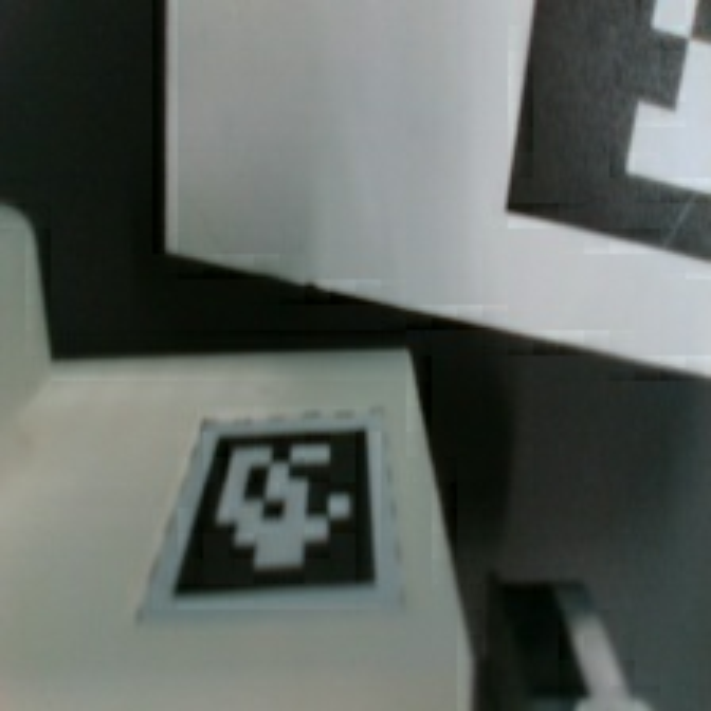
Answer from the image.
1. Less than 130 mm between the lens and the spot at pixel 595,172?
Yes
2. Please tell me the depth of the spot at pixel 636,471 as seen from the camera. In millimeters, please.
90 mm
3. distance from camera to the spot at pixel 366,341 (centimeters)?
8.4 cm
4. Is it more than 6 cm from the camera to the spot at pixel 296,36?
Yes
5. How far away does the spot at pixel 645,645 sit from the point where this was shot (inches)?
3.8 in
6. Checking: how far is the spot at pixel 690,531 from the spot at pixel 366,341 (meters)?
0.063 m
